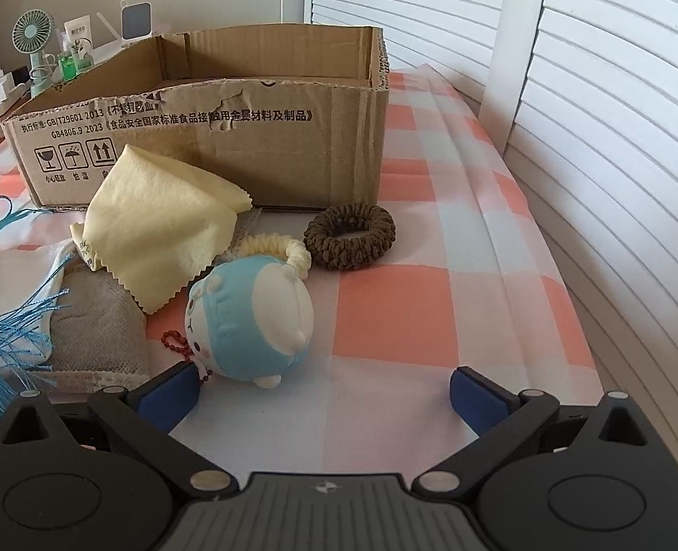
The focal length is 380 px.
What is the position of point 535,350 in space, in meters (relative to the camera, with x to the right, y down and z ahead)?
(0.092, 0.035, 0.162)

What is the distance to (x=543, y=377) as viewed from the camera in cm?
15.2

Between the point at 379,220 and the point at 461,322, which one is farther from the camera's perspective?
the point at 379,220

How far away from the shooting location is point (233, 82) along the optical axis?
167 mm

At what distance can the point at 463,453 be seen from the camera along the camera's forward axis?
6.5 centimetres

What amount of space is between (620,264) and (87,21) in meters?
0.897

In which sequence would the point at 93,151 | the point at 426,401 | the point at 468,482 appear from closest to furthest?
1. the point at 468,482
2. the point at 426,401
3. the point at 93,151

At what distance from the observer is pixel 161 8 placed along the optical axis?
745 mm

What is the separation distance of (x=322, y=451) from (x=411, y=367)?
5.1cm

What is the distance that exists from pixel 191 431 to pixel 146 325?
54 millimetres

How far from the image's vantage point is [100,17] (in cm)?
66.1

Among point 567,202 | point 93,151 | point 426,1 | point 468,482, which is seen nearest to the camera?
point 468,482

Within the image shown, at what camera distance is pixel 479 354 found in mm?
160

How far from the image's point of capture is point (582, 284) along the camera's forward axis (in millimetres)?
307

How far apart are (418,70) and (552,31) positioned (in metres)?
0.229

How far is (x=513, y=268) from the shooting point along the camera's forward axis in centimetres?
19.9

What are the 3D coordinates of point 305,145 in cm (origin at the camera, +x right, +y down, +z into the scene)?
(-1.7, -6.7, 19.1)

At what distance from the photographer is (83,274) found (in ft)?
0.519

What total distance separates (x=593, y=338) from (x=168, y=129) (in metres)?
0.375

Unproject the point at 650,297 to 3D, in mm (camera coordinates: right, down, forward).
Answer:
(249, 17, 236)

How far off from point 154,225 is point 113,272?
28mm

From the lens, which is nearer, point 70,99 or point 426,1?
point 70,99

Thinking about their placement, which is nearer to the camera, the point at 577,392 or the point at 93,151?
the point at 577,392
